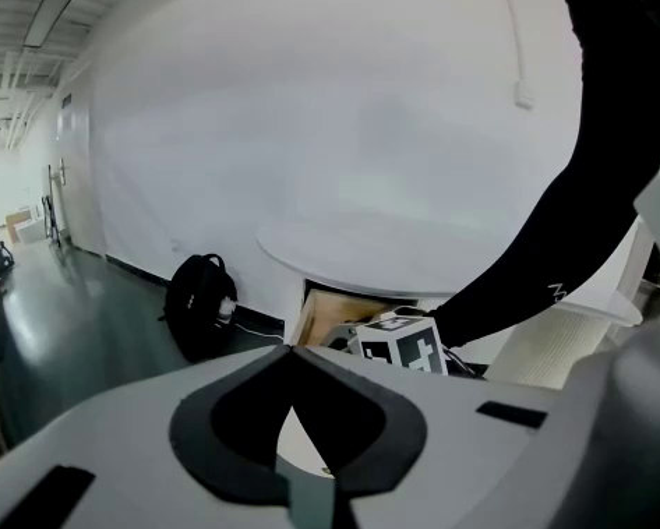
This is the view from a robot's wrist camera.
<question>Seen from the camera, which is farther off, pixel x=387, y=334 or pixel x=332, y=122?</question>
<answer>Pixel x=332, y=122</answer>
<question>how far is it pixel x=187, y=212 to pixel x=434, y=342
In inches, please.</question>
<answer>48.6 inches</answer>
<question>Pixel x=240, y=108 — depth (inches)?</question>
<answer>27.9 inches</answer>
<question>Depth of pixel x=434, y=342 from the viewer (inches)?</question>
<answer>9.0 inches</answer>
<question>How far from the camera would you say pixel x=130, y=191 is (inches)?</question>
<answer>39.4 inches</answer>
